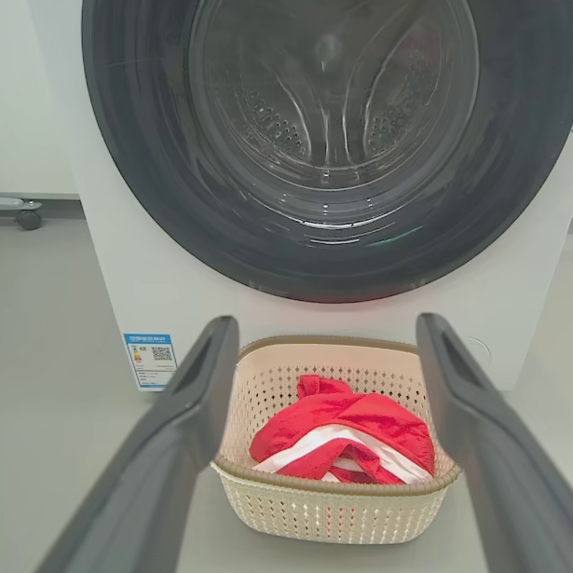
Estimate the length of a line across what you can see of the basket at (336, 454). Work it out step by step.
Actual size ≈ 22.1 cm
Edges: (330, 541), (346, 339)
Size in pixels = √((346 - 330)² + (541 - 339)²) = 203 px
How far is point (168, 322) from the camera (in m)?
0.591
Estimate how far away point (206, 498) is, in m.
0.535
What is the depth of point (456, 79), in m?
0.441
